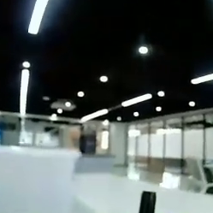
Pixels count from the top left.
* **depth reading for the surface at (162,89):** 15.8 feet
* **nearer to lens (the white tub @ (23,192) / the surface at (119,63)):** the white tub @ (23,192)
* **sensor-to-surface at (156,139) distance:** 17.1 feet
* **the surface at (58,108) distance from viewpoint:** 19.3 feet
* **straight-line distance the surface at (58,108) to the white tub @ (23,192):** 18.2 feet
